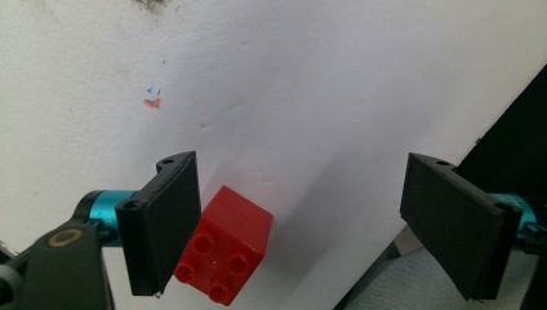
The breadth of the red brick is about 2.8cm.
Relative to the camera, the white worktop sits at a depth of 13.2cm.
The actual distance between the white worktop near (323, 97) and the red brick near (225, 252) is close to 8.1cm.
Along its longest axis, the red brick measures 4.5cm.
